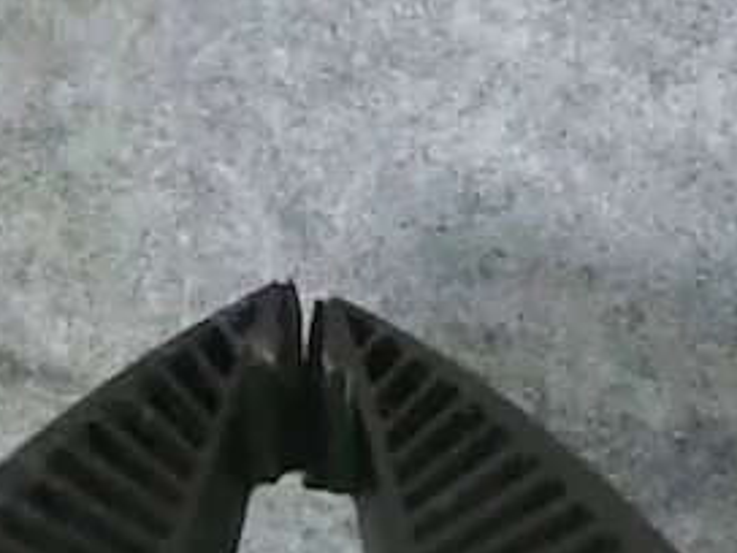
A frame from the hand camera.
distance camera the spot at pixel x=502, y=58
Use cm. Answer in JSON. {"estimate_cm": 16.4}
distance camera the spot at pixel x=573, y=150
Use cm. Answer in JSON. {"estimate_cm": 16.1}
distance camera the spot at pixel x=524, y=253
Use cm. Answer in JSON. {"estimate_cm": 15.9}
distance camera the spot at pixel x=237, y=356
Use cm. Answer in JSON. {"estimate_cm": 11.9}
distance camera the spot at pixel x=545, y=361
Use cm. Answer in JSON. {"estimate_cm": 15.6}
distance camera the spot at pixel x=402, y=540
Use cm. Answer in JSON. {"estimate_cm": 9.6}
